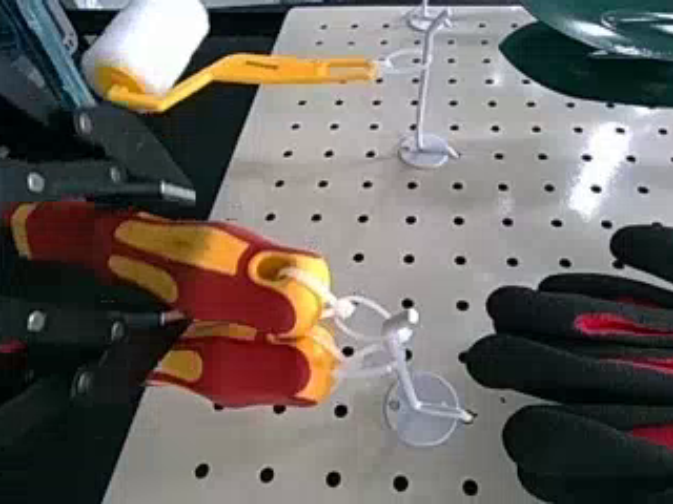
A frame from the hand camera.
Please report the distance between the lens and pixel (228, 414). Roughly is fine. Tell me briefly.
Depth: 22 cm.
Please report the distance between the lens and the white hook near (421, 404). Roughly is fine. Tell me briefly.
Depth: 20 cm.
Please report the distance between the lens and pixel (274, 190). Roughly is fine. Tell me briefly.
Depth: 30 cm.
Please report the distance between the lens and pixel (486, 154). Roughly is fine. Tell me briefly.
Depth: 30 cm.
